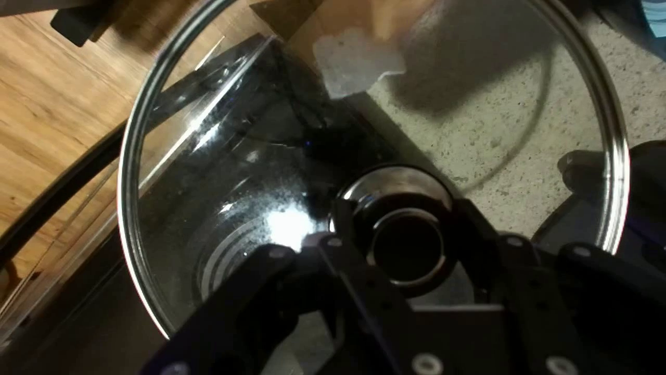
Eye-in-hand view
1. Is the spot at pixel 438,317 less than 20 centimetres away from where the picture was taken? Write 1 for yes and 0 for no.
1
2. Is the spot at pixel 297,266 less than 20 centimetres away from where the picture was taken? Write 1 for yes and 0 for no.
1
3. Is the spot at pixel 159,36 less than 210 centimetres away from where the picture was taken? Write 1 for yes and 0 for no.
1
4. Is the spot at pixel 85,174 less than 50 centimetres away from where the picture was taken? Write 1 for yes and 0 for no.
1
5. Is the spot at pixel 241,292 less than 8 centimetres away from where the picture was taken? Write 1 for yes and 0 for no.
0
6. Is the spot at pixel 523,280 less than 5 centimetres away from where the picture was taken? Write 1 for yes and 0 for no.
0
